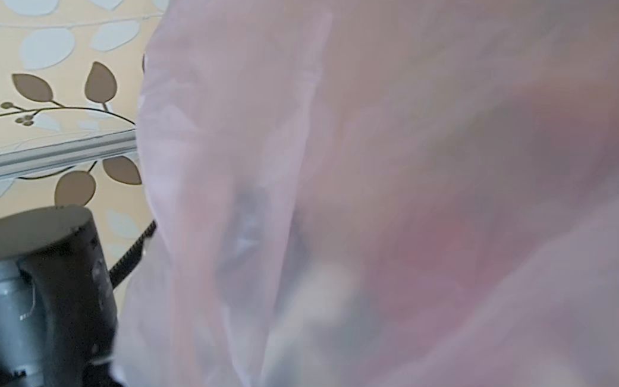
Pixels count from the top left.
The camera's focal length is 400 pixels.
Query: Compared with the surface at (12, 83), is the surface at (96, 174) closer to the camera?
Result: no
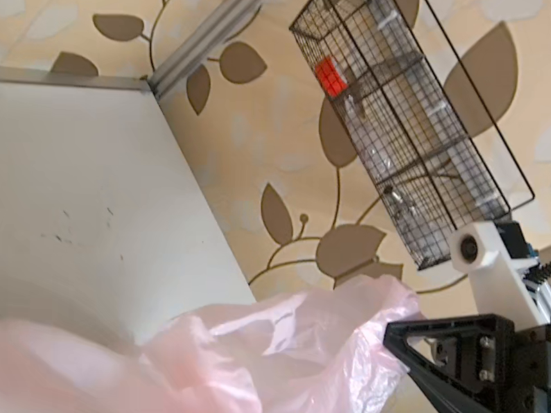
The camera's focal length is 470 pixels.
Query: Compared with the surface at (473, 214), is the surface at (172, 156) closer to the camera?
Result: no
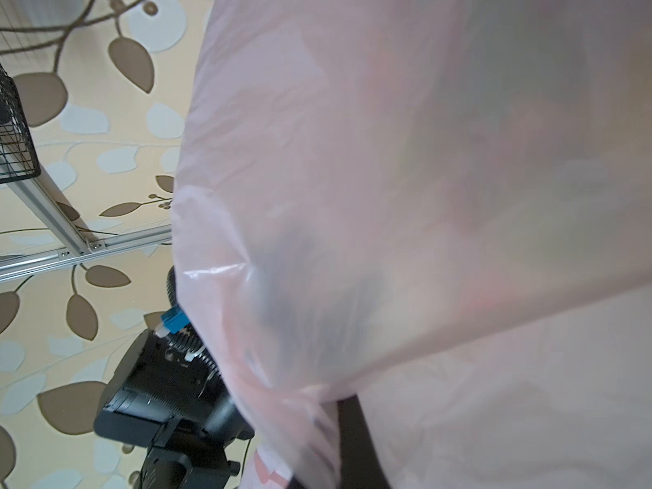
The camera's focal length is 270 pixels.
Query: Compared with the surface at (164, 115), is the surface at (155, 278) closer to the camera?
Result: no
